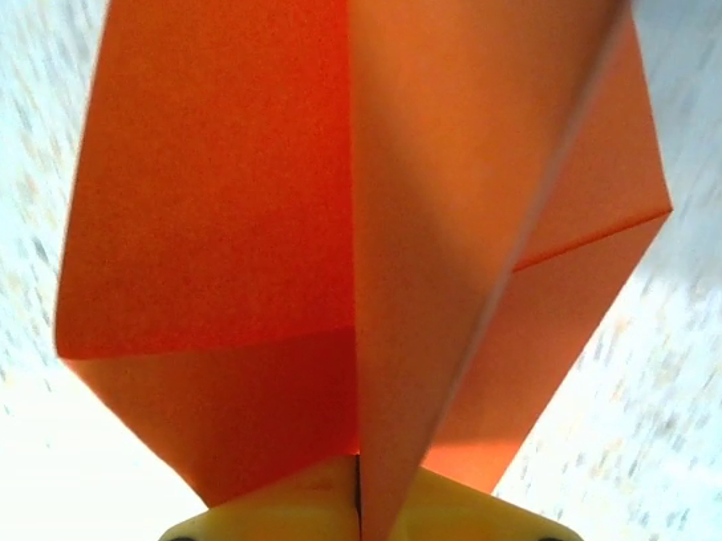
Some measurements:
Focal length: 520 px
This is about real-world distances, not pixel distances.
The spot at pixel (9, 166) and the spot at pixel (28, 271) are 3 centimetres apart.
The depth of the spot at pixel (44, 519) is 18 centimetres.
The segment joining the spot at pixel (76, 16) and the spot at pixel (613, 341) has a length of 16 centimetres.
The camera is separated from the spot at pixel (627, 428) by 14 centimetres.
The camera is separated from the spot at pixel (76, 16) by 13 centimetres.
